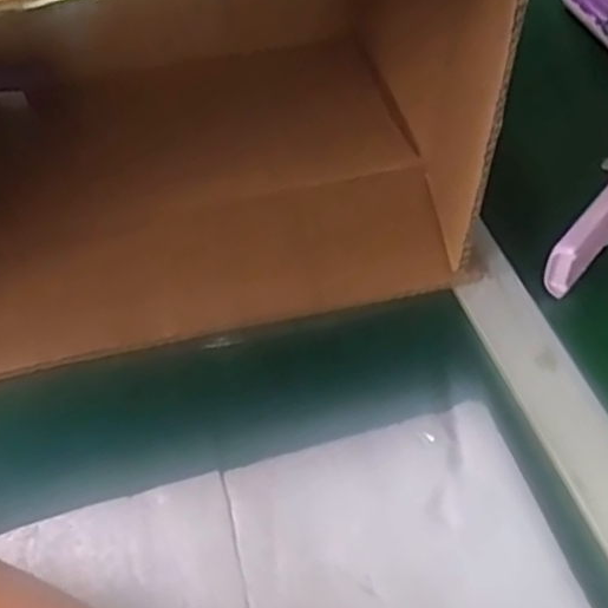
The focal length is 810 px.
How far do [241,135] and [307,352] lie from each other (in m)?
0.167

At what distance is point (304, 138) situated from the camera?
21.69 inches

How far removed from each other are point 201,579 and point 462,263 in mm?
233

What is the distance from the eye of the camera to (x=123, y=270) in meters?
0.474

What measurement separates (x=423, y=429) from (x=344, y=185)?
0.190m

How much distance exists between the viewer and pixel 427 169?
0.531 meters

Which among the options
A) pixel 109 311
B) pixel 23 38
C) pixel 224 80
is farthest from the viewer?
pixel 224 80

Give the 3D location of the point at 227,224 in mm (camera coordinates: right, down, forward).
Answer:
(-48, -49, 502)

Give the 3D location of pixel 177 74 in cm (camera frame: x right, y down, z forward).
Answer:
(-9.2, -16.7, 58.9)

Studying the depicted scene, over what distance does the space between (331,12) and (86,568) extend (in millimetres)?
431

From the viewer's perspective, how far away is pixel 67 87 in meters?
0.568

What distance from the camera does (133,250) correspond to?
48.4 cm

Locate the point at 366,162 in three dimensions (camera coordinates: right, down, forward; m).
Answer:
(0.041, -0.094, 0.539)

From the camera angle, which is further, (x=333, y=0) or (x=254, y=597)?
(x=333, y=0)

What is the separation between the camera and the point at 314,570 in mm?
368

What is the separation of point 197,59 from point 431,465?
357 millimetres

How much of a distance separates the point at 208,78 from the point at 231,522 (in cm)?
34.4

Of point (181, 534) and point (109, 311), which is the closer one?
point (181, 534)

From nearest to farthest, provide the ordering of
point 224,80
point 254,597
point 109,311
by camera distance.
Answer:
point 254,597 < point 109,311 < point 224,80

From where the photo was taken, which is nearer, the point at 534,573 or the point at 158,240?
the point at 534,573

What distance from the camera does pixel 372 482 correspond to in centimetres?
39.0

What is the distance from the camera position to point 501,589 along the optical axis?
1.186ft

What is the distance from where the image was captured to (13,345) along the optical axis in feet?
1.451
